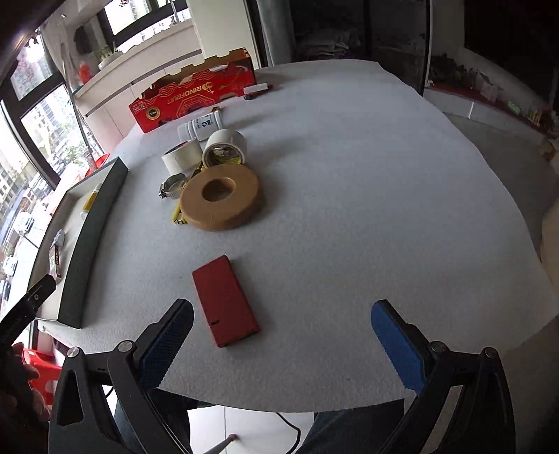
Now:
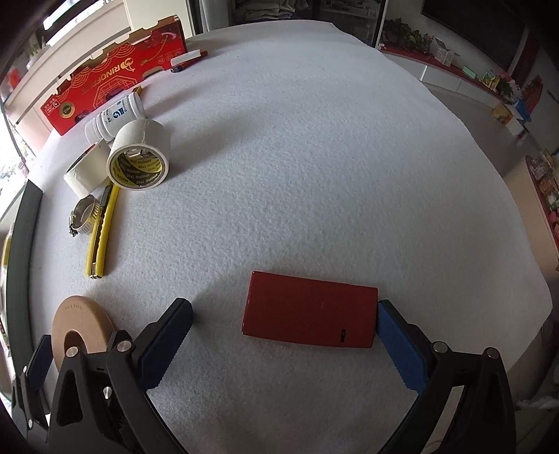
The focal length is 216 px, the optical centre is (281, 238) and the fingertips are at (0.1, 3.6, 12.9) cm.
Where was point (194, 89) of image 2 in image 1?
[262, 114]
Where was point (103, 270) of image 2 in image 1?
[186, 225]
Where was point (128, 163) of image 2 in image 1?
[215, 157]
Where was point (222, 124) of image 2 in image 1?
[284, 143]
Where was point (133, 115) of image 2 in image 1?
[217, 127]
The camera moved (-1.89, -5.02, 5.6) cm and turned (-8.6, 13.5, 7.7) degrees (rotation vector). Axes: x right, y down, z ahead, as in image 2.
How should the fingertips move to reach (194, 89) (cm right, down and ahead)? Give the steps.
In image 1: (262, 114)
Lens distortion: too large to triangulate
Depth ≈ 19.7 cm
Right of the camera ≈ -10.5 cm
Down from the camera ≈ -18.0 cm
From the fingertips = (right, down, depth) − fingertips = (-10.5, -18.0, 19.7) − (0.1, 3.6, 12.9) = (-10.6, -21.6, 6.8) cm
If I closed now, would that point be between the fingertips? no
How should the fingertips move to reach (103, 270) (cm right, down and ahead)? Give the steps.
In image 1: (186, 225)
Lens distortion: too large to triangulate
Depth ≈ 11.5 cm
Right of the camera ≈ -12.9 cm
Down from the camera ≈ 2.3 cm
From the fingertips = (right, down, depth) − fingertips = (-12.9, 2.3, 11.5) − (0.1, 3.6, 12.9) = (-13.0, -1.3, -1.4) cm
If I closed now, would that point be between the fingertips? no
